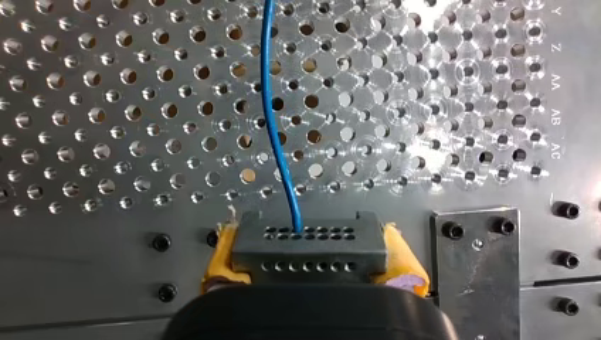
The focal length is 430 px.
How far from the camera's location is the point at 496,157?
25.3cm

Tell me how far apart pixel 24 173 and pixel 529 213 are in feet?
0.966

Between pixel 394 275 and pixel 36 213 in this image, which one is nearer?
pixel 394 275

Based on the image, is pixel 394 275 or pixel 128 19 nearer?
pixel 394 275

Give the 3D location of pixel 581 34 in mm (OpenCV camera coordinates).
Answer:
(161, -85, 247)

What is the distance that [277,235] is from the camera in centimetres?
11.6

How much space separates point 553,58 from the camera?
0.812 feet

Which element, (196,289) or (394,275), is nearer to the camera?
(394,275)

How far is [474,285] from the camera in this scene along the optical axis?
25.7 centimetres

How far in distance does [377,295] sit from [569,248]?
0.237 metres

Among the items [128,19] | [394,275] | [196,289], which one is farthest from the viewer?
[196,289]

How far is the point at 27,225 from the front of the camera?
0.245 meters

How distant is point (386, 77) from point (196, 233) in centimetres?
14.2

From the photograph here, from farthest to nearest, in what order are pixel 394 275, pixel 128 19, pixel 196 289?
pixel 196 289 > pixel 128 19 > pixel 394 275

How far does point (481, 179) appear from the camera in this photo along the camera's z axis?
254mm

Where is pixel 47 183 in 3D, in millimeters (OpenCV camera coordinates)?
(-144, 1, 243)

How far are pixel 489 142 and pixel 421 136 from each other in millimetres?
41

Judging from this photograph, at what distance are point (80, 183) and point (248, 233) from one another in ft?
0.552

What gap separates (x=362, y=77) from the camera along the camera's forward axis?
244 mm

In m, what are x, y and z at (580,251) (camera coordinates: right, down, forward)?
(0.171, 0.043, 0.263)

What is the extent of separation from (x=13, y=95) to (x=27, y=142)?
2.6cm

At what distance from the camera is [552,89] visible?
0.250 meters

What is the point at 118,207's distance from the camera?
246mm
